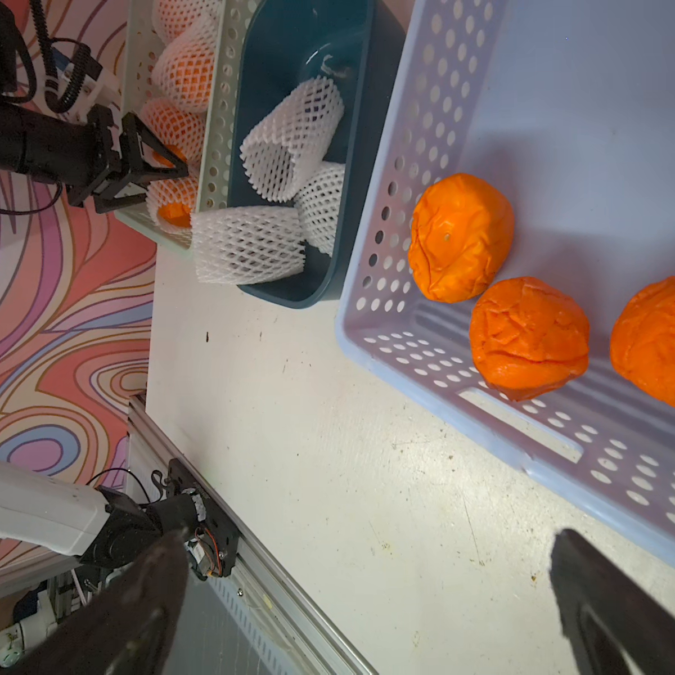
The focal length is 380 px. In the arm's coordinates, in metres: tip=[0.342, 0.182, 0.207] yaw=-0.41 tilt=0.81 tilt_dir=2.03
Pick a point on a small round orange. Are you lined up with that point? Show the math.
Small round orange: pixel (528, 324)
Spot straight below the gripper: (520, 454)
Gap right in the picture: about -0.002 m
Gap up in the picture: about 0.060 m
Picture right, in the arm's axes = (cos(yaw), sin(yaw)) = (cos(-0.41), sin(-0.41)) = (0.917, -0.399)
Picture up, in the arm's axes = (-sin(yaw), cos(yaw)) = (0.399, 0.917)
Move = gap right * picture right + gap up * picture up = -0.002 * (0.917, -0.399) + 0.060 * (0.399, 0.917) = (0.022, 0.056) m
Goal = tip + move = (0.342, 0.182) + (0.022, 0.056) = (0.364, 0.238) m
Length of the move = sqrt(0.022^2 + 0.056^2) = 0.060 m
Lined up (within 0.02 m)? 0.060 >= 0.02, so no
